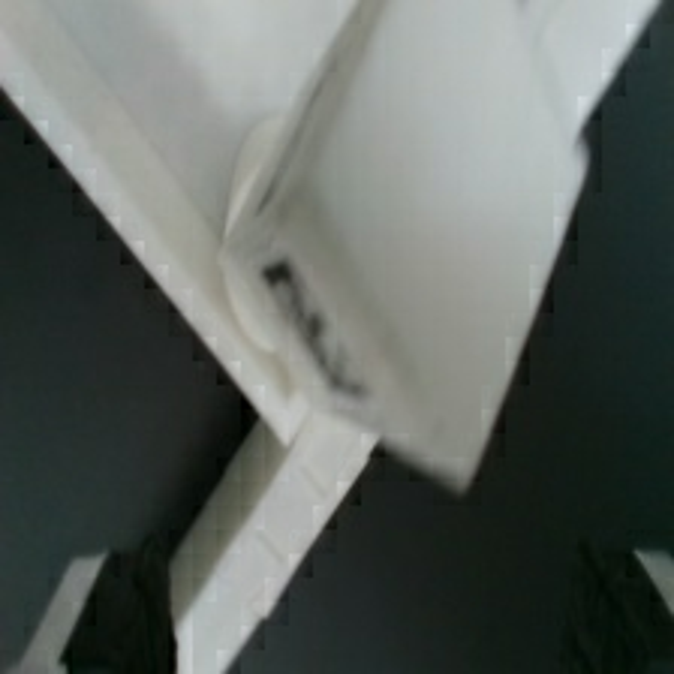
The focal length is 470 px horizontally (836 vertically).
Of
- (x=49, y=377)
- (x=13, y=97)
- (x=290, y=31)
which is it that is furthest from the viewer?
(x=49, y=377)

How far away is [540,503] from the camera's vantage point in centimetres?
21.2

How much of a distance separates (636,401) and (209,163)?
0.182 metres

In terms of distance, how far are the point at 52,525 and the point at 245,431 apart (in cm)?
7.8

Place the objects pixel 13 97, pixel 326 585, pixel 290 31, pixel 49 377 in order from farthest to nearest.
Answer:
pixel 326 585, pixel 49 377, pixel 290 31, pixel 13 97

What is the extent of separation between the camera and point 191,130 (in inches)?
5.79

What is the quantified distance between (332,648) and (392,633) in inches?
1.12

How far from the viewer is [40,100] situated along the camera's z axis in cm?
11.5

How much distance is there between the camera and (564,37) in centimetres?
12.8

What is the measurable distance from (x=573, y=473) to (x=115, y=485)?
190 mm

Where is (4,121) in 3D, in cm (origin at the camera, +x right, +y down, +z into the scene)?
(-10.1, -3.6, 14.3)

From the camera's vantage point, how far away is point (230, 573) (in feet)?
0.533

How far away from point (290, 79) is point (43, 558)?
0.476 ft

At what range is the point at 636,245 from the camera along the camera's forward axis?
183 millimetres

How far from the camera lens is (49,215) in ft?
0.499

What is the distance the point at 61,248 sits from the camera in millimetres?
156

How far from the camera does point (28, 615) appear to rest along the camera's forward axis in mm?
195

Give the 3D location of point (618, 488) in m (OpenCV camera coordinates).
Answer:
(0.125, 0.040, 0.215)

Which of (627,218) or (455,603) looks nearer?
(627,218)

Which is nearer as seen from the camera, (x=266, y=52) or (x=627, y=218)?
(x=266, y=52)

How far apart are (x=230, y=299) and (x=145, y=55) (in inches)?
1.85

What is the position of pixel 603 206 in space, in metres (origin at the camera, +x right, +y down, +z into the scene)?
(0.097, -0.026, 0.177)

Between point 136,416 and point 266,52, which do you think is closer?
point 266,52
